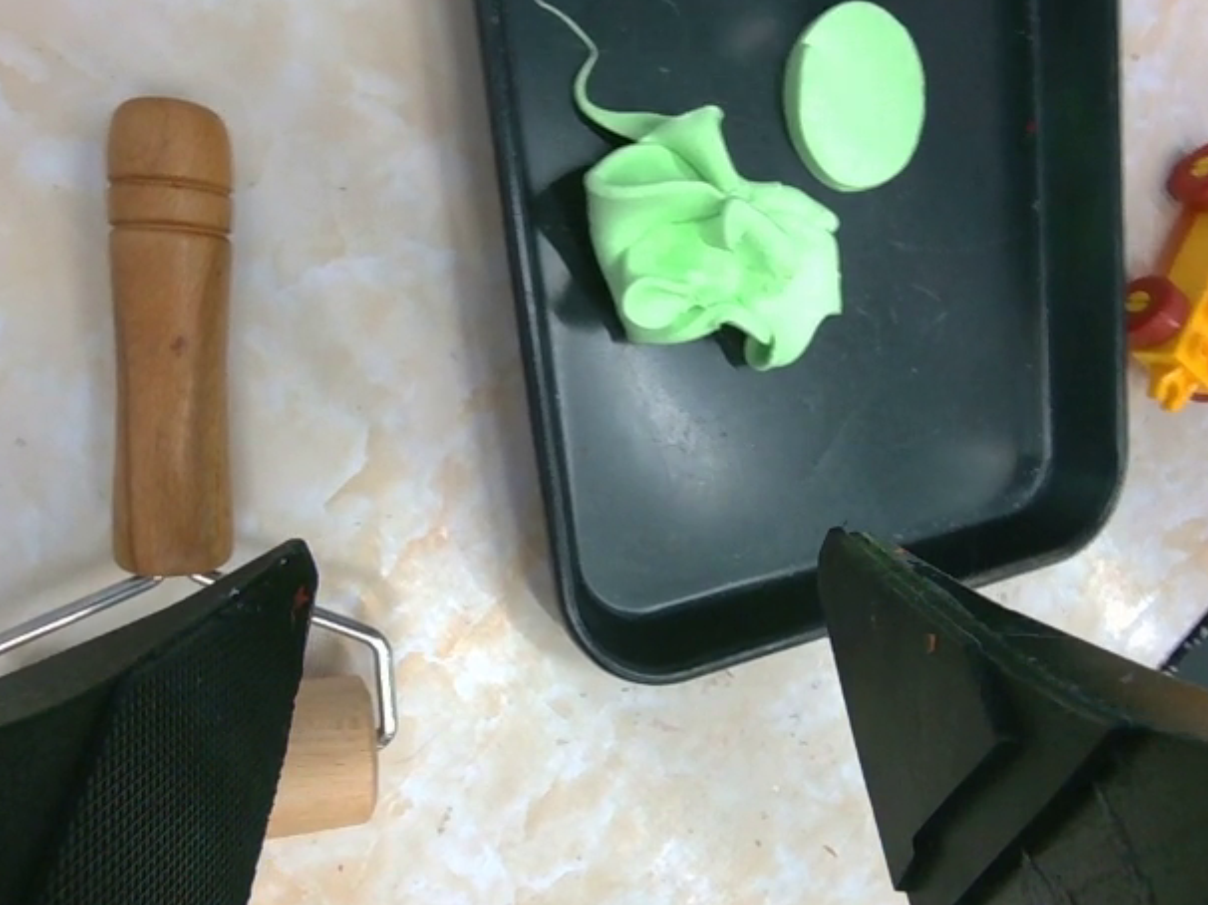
To keep the brown wooden handle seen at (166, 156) from colliding with the round lime-green dumpling wrapper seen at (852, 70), which sideways direction in the image should it not be moved, right or left?
right

Were the round lime-green dumpling wrapper swapped with the brown wooden handle, would the round lime-green dumpling wrapper move toward the left side of the frame?
yes

Suppose a toy car drives from the black tray seen at (935, 435) straight to the photo's right side. Does it have to cross the middle of the photo?
no

To make 'the brown wooden handle is ___ the camera than the round lime-green dumpling wrapper' false, which would you put in the blank, farther from or closer to?
farther from

